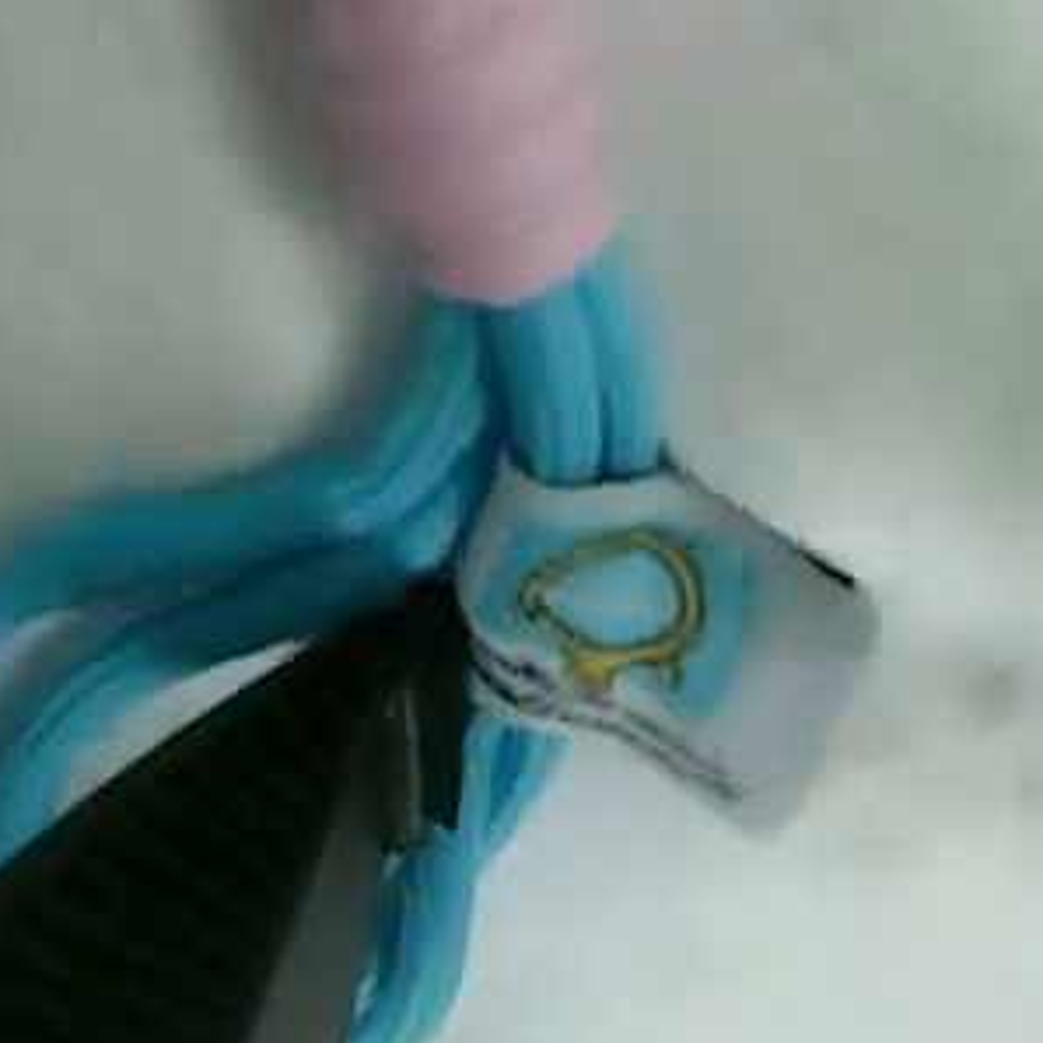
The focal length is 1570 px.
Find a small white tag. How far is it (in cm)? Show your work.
Position in the image: (638, 610)
Edges: (470, 542), (841, 708)
Size in the image = √((841 - 470)² + (708 - 542)²) = 406 px
Physical size ≈ 3.6 cm
Distance from the camera = focal length · physical size / size in the image = 1570 · 3.6 / 406 = 13.9 cm
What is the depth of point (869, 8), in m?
0.128
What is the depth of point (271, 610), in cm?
15.1
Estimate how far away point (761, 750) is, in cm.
13.9
